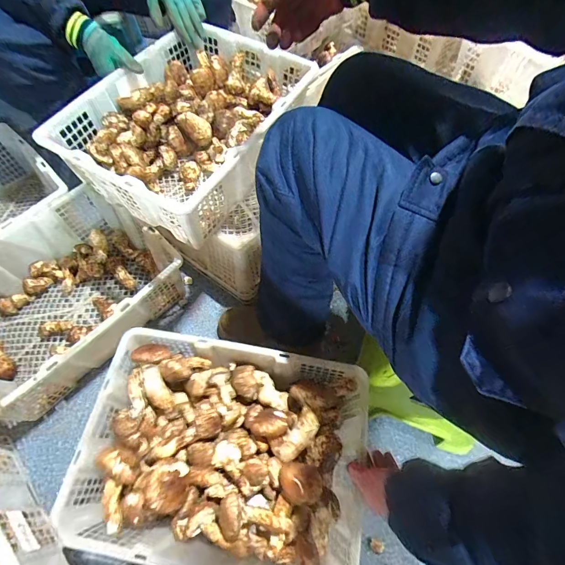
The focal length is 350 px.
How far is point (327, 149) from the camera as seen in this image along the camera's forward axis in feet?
1.478

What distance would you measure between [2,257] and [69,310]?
0.595 ft

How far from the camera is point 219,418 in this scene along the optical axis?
632 millimetres

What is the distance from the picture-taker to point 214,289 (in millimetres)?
889

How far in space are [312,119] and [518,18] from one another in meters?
0.238

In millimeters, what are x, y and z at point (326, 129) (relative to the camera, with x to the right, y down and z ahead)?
(58, -200, 458)

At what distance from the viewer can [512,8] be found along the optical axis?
14.22 inches

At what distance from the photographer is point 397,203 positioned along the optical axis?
15.65 inches

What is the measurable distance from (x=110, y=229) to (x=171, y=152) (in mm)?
319

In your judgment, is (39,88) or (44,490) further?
(39,88)

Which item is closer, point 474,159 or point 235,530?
point 474,159

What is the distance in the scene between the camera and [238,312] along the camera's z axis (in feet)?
2.647

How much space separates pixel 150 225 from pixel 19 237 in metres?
0.316

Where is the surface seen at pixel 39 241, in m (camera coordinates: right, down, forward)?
(-0.577, -0.097, 0.828)

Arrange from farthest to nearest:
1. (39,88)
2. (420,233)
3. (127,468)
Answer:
(39,88) → (127,468) → (420,233)

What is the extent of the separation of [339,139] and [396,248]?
16.5 centimetres

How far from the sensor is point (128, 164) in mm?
699

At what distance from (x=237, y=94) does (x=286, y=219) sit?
476 millimetres

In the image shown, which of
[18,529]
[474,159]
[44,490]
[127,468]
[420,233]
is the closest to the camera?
[474,159]

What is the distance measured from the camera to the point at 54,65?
74.9 centimetres

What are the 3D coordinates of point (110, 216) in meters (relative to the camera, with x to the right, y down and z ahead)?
(-0.464, -0.178, 0.940)

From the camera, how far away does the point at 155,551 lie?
0.525m

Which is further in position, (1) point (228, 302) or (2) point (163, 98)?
(1) point (228, 302)
